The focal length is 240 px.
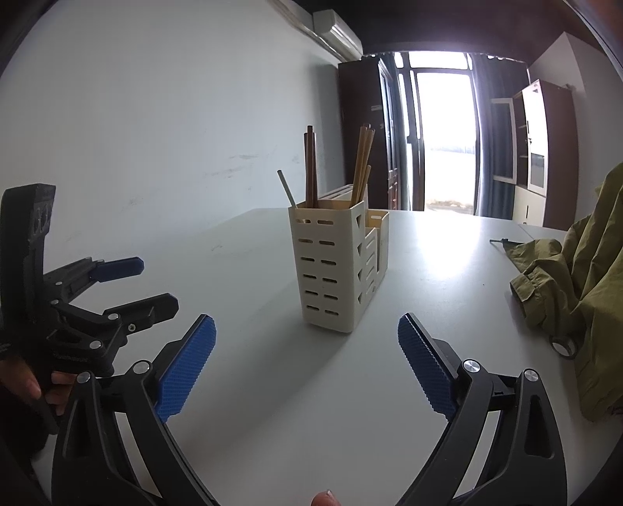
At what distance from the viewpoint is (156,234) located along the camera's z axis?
2.449 feet

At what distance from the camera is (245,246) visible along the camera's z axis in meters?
0.649

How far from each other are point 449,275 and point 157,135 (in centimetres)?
100.2

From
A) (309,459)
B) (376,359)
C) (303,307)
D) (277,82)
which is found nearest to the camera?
(309,459)

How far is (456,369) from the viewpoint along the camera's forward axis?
63 mm

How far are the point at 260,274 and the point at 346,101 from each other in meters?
2.149

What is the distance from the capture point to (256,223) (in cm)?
87.8

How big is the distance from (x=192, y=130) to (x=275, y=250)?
67.7 cm

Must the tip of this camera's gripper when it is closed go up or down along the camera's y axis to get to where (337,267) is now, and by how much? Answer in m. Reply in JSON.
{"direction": "up", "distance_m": 0.024}

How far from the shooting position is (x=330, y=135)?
74.59 inches

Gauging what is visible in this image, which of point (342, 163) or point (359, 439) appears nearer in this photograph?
point (359, 439)

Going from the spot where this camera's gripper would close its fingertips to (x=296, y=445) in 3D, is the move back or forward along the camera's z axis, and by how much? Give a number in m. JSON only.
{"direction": "forward", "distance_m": 0.032}

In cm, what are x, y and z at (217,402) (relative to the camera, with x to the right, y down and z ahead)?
(-10.1, 15.6, 20.6)

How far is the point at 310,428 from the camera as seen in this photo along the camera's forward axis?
0.585ft

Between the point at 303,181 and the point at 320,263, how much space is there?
145.6cm

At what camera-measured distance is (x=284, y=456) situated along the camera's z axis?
151mm

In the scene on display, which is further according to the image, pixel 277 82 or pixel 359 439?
pixel 277 82

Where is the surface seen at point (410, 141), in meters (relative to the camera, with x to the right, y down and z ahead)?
(1.305, -1.531, 2.726)

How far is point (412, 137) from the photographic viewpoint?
2.698m

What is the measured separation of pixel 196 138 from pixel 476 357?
1.098 m

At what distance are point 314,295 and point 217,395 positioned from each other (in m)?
0.167

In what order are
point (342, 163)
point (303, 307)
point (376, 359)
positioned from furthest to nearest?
point (342, 163) → point (303, 307) → point (376, 359)

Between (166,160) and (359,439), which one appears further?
(166,160)

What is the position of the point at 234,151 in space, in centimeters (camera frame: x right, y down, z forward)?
(-37.4, -50.4, 102.6)

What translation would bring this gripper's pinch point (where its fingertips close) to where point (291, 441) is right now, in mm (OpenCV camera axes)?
(-20, 128, 36)

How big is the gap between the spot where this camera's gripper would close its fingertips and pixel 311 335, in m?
0.187

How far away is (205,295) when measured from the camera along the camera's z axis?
42.0 cm
